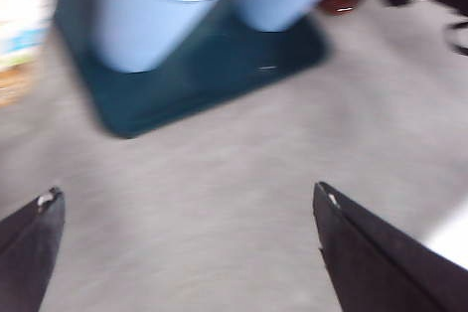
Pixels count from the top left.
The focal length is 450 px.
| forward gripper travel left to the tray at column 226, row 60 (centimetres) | 30 |
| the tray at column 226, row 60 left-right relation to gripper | right |
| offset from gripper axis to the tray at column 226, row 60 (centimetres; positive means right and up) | [3, -5] |
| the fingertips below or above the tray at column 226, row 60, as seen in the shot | below |
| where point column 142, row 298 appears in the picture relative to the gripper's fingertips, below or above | below |
